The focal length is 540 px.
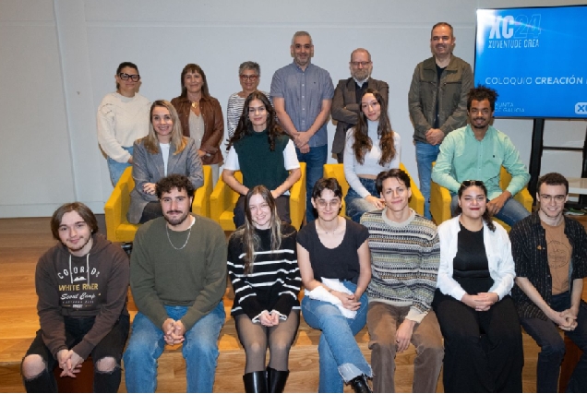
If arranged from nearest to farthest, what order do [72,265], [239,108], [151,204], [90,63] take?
[72,265], [151,204], [239,108], [90,63]

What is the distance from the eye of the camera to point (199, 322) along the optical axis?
2.88 m

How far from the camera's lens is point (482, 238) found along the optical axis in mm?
3016

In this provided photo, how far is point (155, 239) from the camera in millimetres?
2945

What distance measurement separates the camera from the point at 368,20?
538 cm

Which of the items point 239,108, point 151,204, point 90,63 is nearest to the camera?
point 151,204

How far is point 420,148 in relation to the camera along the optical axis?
446 cm

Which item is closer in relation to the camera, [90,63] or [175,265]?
[175,265]

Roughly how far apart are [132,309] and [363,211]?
5.41 ft

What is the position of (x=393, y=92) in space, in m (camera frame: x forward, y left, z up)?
(5.59, -1.03, 1.07)

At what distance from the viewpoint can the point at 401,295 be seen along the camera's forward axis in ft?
9.91

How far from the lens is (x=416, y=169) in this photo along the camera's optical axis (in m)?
5.82

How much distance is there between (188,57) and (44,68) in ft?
4.50

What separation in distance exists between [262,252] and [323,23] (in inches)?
124

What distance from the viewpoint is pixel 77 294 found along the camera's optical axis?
2812mm

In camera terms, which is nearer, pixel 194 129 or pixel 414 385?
pixel 414 385

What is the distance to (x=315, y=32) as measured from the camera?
17.6 feet

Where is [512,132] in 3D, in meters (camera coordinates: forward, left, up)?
(5.62, -2.26, 0.67)

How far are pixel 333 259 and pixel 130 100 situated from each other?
7.65 ft

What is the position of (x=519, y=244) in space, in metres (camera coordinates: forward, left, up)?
(3.06, -1.27, -0.27)

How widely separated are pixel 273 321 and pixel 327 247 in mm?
497

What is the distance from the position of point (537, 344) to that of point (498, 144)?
4.91 feet

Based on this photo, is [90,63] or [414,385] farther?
[90,63]
